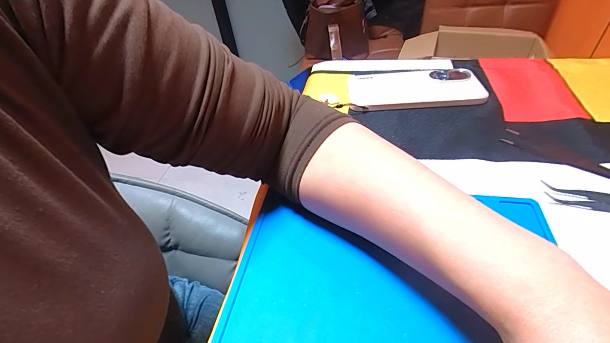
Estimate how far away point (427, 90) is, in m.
0.385
